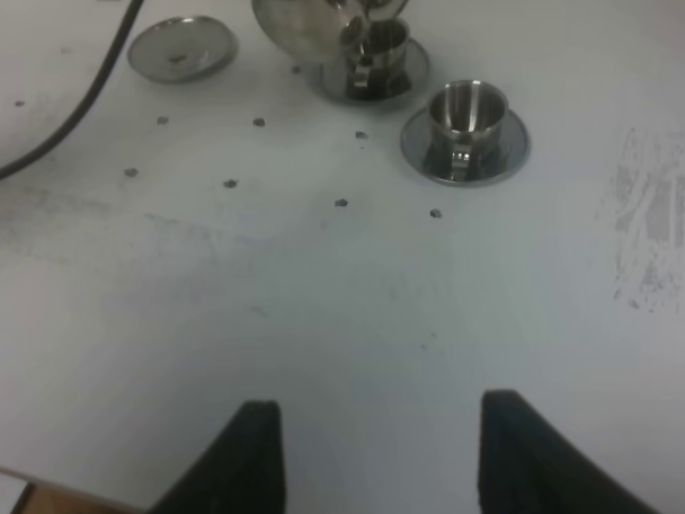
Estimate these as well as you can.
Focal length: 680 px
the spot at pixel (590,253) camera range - 440 mm
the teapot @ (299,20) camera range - 449 mm
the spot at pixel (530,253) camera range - 445 mm
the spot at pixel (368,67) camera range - 547 mm
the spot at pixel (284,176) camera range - 517 mm
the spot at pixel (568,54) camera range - 577 mm
